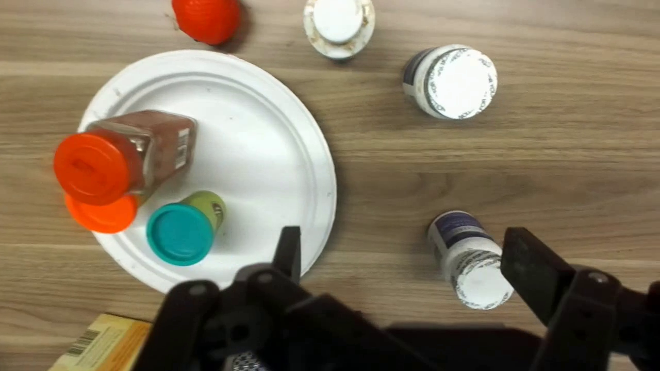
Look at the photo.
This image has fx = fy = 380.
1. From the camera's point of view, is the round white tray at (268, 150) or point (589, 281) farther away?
The round white tray at (268, 150)
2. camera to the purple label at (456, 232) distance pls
290 millimetres
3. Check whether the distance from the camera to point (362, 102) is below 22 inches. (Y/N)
Y
